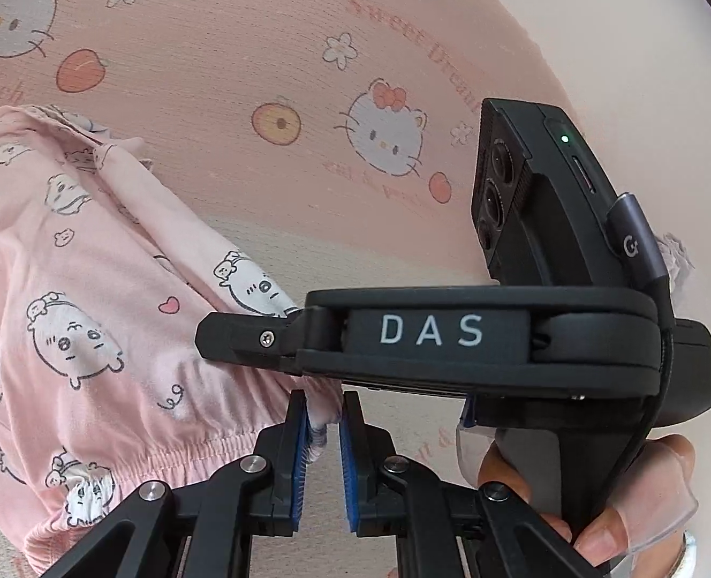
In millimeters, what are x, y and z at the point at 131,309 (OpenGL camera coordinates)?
(-100, -8, -123)

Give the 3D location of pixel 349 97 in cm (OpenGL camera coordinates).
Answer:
(-0.2, 25.3, -38.3)

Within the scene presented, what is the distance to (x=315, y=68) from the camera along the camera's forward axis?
344mm

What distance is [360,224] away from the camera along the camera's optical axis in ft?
1.320

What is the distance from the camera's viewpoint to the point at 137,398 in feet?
0.363

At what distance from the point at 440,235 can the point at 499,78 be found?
0.336 metres

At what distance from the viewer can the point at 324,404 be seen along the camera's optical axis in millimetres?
107

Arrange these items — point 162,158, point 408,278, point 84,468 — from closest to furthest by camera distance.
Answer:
point 84,468 → point 162,158 → point 408,278

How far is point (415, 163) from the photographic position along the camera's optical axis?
475 millimetres

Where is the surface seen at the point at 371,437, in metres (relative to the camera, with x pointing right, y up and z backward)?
(0.005, -0.040, -0.084)

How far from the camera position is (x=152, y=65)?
25.0 cm

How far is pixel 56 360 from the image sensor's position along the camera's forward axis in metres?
0.095

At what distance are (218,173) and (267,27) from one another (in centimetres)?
20.0

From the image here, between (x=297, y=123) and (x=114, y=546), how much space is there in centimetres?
40.8

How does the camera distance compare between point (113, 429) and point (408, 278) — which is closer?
point (113, 429)

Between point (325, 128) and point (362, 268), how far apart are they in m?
0.184

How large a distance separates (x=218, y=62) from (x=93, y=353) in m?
0.343

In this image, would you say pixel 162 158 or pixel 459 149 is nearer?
pixel 162 158

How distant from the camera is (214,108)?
0.299 m

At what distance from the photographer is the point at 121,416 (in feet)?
0.349

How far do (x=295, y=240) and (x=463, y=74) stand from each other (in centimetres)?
40.5

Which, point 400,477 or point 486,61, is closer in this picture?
point 400,477

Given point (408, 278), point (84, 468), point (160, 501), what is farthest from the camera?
point (408, 278)
